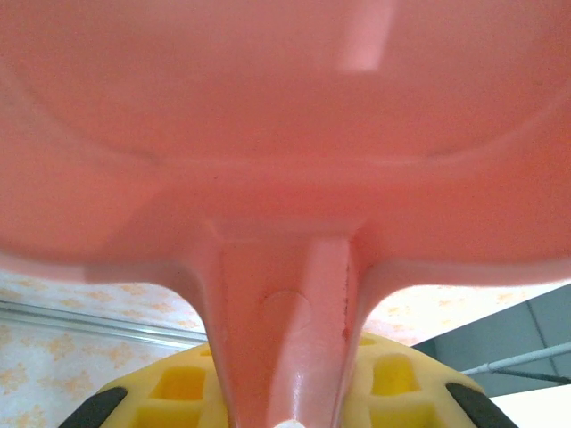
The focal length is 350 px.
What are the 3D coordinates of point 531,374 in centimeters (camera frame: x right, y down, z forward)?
(134.1, 85.4, 186.4)

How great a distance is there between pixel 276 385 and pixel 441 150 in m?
0.06

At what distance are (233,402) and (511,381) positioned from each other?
269.5 centimetres

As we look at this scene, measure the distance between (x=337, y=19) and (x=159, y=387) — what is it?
0.259ft

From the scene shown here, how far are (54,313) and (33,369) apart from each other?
0.379 ft

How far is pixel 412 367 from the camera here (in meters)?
0.07

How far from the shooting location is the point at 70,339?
0.78 metres

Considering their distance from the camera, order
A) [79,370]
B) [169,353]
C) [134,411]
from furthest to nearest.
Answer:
[169,353] → [79,370] → [134,411]

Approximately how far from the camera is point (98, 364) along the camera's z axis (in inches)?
30.34

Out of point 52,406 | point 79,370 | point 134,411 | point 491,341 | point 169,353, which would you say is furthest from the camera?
point 491,341

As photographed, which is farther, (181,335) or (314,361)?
(181,335)

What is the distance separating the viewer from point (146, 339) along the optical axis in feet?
2.71

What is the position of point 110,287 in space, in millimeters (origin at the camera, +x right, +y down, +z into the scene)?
(-330, 140, 674)

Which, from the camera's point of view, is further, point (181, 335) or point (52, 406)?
point (181, 335)

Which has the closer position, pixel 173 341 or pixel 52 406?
pixel 52 406

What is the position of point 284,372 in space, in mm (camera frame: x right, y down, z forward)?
(1, 30, 67)

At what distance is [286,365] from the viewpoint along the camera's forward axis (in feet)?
0.22

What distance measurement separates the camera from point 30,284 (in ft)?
2.21

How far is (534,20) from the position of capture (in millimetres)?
65

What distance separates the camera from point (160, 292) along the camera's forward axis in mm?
683

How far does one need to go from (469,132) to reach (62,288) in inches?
31.18

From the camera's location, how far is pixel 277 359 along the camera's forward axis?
6.7 centimetres
